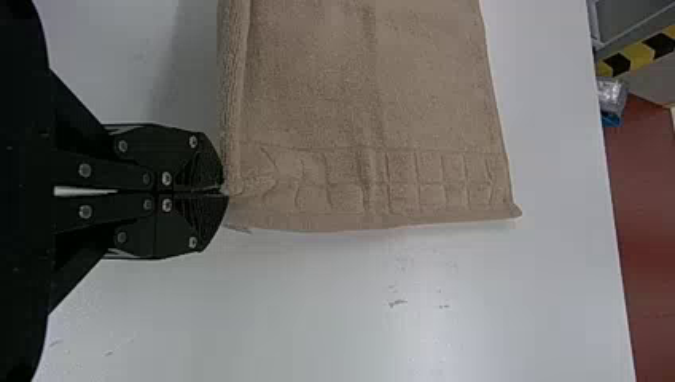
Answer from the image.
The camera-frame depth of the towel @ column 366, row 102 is 303mm.
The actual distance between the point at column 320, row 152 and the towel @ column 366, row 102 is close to 64mm.
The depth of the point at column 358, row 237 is 278mm.
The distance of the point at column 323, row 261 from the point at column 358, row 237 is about 36mm.
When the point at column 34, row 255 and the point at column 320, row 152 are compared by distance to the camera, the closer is the point at column 34, row 255.
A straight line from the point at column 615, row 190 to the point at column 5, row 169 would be 2401mm long.
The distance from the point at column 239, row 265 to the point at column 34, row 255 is 134mm.
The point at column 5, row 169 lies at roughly 104mm from the camera.
